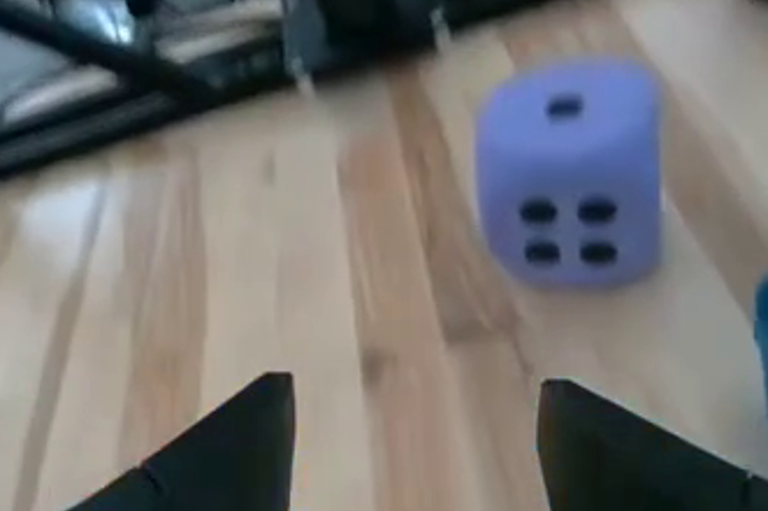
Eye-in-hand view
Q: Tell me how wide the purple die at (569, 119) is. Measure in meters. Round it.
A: 0.08 m
